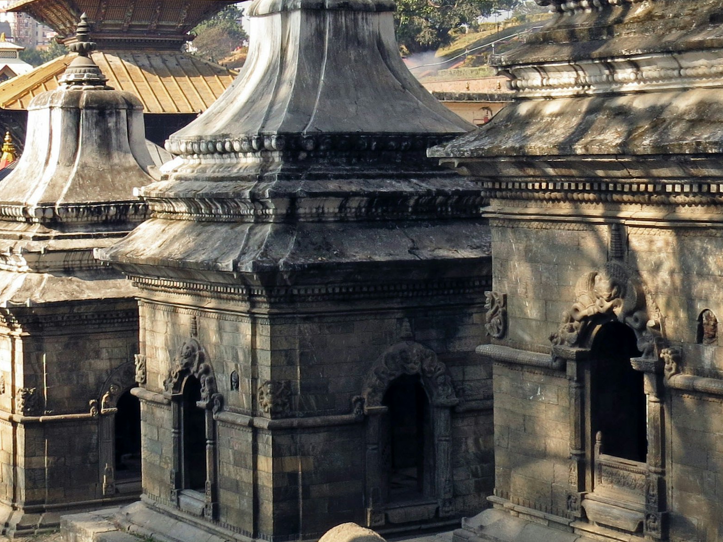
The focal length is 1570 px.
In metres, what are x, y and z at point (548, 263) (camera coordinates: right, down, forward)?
(1.38, -0.06, 11.65)

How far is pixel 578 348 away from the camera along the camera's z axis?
37.4 ft

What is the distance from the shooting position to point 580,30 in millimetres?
11552

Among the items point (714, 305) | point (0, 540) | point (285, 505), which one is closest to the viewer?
point (714, 305)

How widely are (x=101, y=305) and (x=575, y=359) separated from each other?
8267 mm

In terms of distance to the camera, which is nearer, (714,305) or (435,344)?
(714,305)

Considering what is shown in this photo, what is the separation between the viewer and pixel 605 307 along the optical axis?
11.0 m

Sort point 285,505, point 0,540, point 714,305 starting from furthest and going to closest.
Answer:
point 0,540 → point 285,505 → point 714,305

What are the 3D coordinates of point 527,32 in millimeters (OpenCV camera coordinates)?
(1273, -1820, 11919)

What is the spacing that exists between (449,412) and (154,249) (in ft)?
11.0

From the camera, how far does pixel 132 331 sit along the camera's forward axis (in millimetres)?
18690

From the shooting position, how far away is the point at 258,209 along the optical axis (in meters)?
14.8

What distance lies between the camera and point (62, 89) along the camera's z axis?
784 inches

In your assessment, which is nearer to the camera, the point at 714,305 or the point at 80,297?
the point at 714,305

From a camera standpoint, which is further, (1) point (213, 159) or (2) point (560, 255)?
(1) point (213, 159)

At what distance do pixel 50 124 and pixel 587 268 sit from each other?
10.3 meters

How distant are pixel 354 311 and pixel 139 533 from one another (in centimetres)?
344

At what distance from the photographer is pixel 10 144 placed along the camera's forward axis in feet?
86.1

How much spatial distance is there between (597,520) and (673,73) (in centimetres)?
319

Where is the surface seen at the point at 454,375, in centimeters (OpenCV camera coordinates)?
(91, 101, 1539)

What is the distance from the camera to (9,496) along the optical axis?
18691mm

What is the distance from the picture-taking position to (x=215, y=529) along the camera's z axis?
15.1 metres

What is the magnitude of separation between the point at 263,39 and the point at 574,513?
23.0 feet
